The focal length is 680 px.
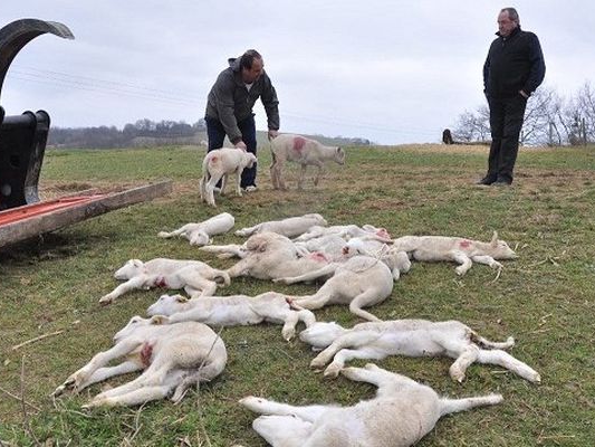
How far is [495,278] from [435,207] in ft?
9.15

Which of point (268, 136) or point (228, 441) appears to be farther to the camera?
point (268, 136)

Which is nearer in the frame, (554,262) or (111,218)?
(554,262)

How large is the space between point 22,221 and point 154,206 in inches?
126

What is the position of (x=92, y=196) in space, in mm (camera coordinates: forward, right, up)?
(7580, -2293, 305)

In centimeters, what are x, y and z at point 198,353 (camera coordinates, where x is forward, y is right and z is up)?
(329, -48, -63)

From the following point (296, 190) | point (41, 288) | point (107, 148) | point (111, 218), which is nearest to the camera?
point (41, 288)

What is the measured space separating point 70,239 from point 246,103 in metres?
3.13

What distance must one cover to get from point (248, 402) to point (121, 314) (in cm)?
182

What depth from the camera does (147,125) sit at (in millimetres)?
24579

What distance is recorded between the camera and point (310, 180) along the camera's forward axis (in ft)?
35.3

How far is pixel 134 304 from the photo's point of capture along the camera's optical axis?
4741 millimetres

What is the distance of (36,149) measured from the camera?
7184 millimetres

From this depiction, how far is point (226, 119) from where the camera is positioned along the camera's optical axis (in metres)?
8.58

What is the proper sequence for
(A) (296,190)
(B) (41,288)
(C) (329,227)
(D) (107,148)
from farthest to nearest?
(D) (107,148)
(A) (296,190)
(C) (329,227)
(B) (41,288)

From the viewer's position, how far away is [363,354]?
11.8 ft

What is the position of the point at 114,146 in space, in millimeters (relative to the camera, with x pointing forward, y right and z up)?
(24852, -6702, 2800)

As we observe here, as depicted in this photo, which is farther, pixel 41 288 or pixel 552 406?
pixel 41 288

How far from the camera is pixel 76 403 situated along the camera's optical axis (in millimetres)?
3070

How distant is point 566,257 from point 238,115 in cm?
491

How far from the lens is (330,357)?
357 centimetres

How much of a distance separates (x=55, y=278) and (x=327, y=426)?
364 cm

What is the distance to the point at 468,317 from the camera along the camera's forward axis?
4.28 m
